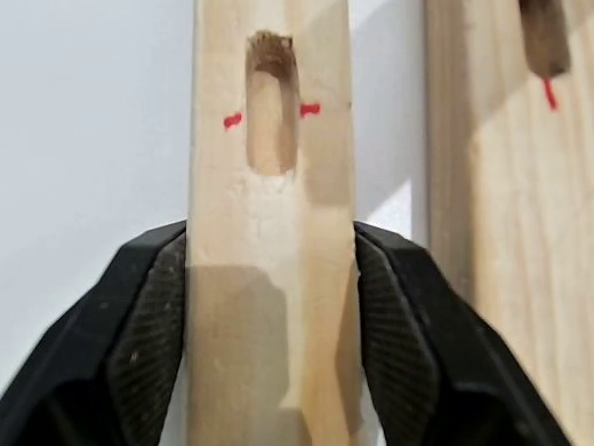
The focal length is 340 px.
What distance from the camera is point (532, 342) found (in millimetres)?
92

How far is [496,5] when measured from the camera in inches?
4.06

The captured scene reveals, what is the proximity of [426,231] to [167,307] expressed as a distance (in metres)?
0.083

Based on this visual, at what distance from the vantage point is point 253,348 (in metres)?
0.077

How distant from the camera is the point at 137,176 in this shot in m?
0.105

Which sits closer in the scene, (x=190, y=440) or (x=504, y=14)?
(x=190, y=440)

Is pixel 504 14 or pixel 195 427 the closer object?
pixel 195 427

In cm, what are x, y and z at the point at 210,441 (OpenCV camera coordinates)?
(-1.9, 4.7, 7.3)

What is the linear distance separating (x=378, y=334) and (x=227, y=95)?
6.7 centimetres

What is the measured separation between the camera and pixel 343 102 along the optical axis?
0.090 m

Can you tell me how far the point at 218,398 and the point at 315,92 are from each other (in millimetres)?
77

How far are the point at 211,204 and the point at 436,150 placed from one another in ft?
0.239

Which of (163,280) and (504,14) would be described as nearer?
(163,280)

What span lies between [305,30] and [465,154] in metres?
0.055

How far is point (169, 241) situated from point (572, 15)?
130 millimetres

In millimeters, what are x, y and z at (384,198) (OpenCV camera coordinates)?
(28, -8, 114)

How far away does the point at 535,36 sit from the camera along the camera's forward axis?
10.9 cm

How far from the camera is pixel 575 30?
10.5cm

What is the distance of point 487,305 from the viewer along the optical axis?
92 mm

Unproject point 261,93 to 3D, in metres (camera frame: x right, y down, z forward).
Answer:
(-0.010, -0.035, 0.093)

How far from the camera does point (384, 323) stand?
0.073 metres
